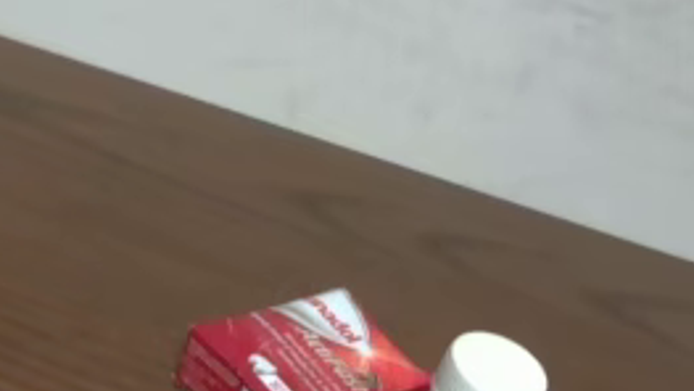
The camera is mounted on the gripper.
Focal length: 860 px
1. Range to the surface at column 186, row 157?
21.8 in.
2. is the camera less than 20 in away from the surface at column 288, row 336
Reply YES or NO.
YES.
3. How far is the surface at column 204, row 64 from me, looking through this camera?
25.0 in.
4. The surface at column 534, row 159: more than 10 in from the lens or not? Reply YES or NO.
YES.
